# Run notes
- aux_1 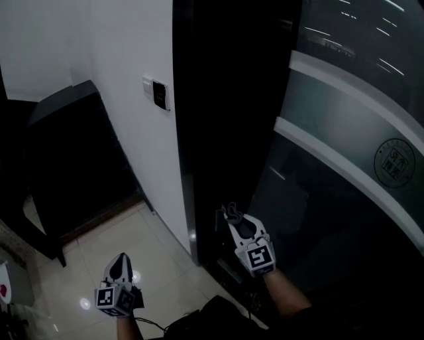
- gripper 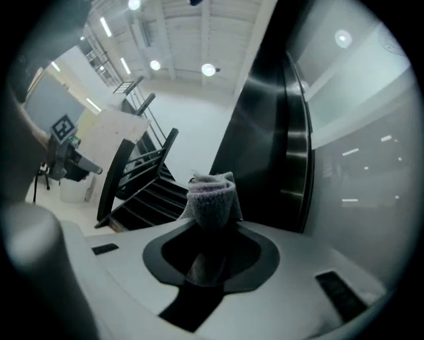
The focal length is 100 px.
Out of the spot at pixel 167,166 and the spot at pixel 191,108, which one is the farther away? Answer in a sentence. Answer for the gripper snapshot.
That would be the spot at pixel 191,108.

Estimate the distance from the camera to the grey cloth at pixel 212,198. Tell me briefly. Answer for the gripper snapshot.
Looks like 0.08 meters.

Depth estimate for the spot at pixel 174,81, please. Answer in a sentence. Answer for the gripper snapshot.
It's roughly 4.03 meters from the lens.

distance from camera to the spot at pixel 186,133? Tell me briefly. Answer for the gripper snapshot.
Somewhere near 3.55 meters.

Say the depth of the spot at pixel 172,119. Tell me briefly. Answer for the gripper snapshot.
Around 3.59 meters.

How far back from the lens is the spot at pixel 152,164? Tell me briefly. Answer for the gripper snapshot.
2.14 meters.

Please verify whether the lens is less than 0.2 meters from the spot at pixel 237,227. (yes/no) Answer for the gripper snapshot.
yes

